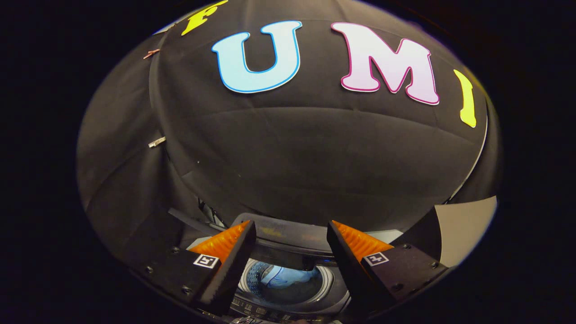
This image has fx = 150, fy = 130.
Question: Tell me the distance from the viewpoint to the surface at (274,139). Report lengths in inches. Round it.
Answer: 20 in.

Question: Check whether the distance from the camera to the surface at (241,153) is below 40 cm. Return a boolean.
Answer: False

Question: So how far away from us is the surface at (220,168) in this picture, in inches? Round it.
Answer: 26 in.

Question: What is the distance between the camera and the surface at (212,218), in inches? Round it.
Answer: 41 in.

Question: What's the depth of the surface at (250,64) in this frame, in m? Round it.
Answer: 0.33 m.

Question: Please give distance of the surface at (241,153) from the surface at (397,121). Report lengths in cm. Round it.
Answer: 58 cm.

